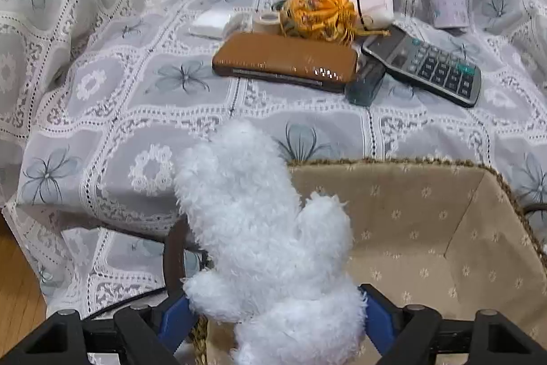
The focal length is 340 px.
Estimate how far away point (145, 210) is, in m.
0.273
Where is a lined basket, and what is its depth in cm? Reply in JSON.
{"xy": [411, 229], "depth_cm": 29.0}
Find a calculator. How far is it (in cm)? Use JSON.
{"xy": [424, 63], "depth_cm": 34.3}
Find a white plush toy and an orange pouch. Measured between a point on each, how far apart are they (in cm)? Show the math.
White plush toy: pixel (264, 233), depth ≈ 11.7 cm
Orange pouch: pixel (317, 16), depth ≈ 34.1 cm
Offset across the image ≈ 24.1 cm
Depth offset = 34.1 - 11.7 = 22.4 cm
Distance = √(offset across the image² + depth offset²) = √(24.1² + 22.4²) = 32.9 cm
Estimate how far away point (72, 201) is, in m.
0.264
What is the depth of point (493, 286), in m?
0.232
